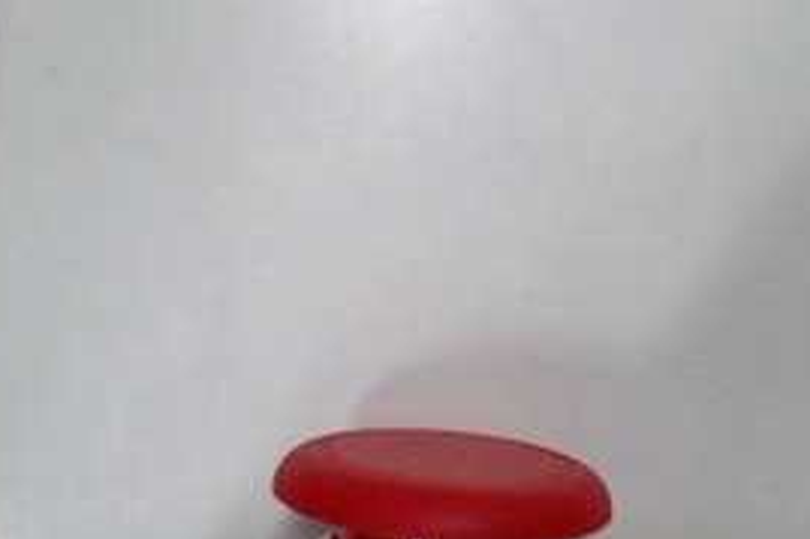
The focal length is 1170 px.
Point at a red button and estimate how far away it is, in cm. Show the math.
Location: (426, 507)
Edges: (290, 508), (609, 508)
Apparent span = 609 − 290 = 319 px
Actual span ≈ 3.4 cm
Distance from the camera = focal length × actual span / apparent span = 1170 × 3.4 / 319 = 12.5 cm
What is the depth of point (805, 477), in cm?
15.5
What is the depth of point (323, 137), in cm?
14.8
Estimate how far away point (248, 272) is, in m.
0.150
